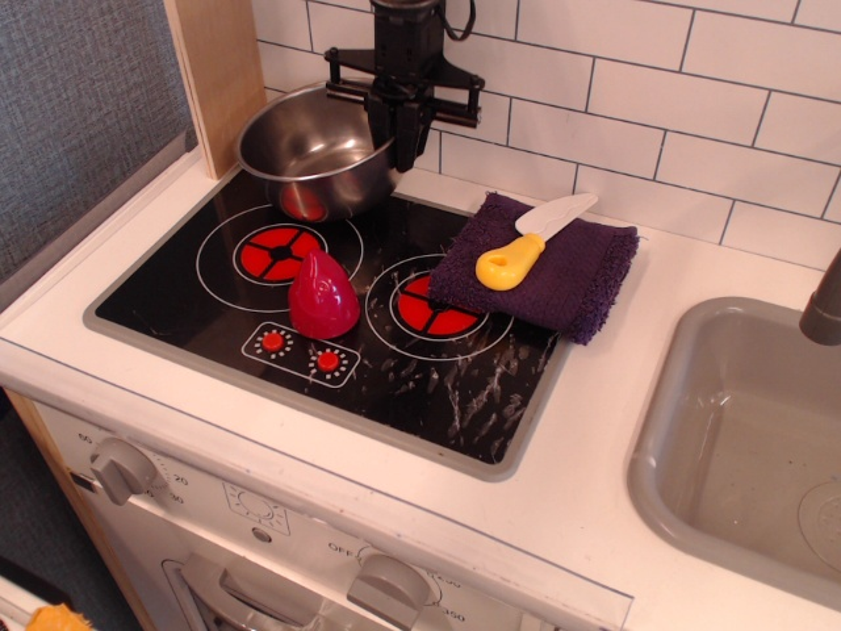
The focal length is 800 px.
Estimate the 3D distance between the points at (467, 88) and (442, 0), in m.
0.056
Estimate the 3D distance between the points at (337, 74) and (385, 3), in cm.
7.1
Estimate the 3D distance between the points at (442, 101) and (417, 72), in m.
0.027
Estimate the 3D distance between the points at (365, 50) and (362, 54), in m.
0.006
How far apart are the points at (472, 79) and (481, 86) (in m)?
0.008
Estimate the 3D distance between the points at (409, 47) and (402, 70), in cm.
1.5
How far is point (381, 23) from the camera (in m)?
0.459
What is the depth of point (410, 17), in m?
0.451
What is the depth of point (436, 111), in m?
0.493
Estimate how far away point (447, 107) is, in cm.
48.9
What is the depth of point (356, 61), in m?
0.490
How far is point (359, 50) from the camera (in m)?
0.500
